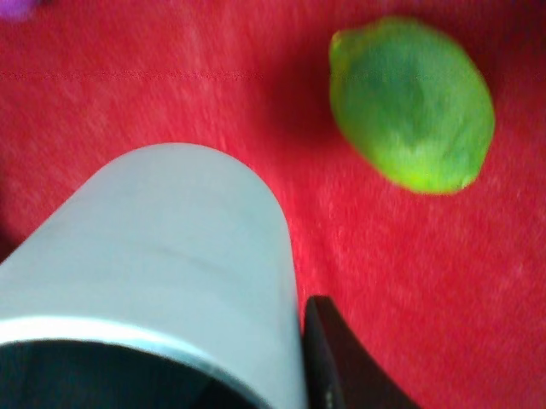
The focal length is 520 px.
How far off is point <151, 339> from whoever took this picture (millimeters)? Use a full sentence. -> From the viewpoint of this photo, point <151, 339> is 71 mm away.
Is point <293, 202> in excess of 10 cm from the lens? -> yes
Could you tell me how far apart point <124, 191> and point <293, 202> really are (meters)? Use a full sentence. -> The 3D distance between point <124, 191> and point <293, 202> comes to 0.151 m.
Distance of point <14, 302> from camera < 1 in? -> no
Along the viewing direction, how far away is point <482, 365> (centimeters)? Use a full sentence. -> The camera sees point <482, 365> at a depth of 28.2 cm.
